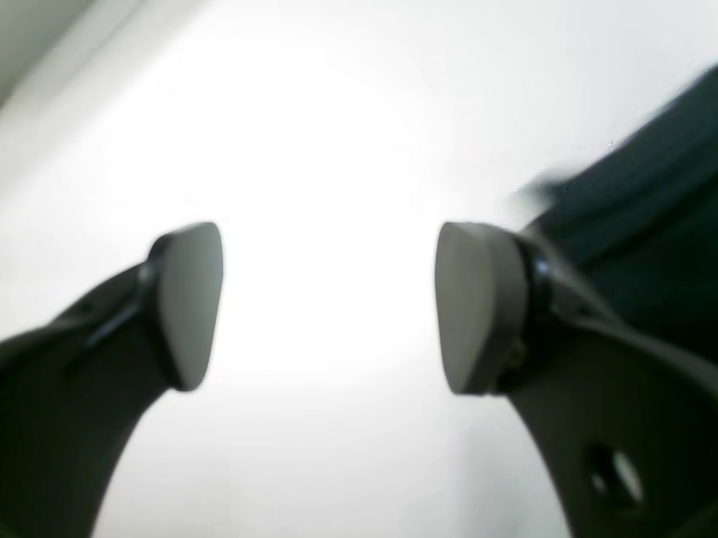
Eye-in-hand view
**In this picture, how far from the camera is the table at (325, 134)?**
About 29.6 cm.

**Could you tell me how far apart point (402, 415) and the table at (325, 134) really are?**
About 19.8 cm.

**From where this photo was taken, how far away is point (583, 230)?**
About 22.3 cm.

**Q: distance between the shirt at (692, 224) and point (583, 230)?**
About 4.7 cm.

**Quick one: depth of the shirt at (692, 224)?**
About 20.7 cm.

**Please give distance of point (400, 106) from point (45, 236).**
About 36.6 cm.

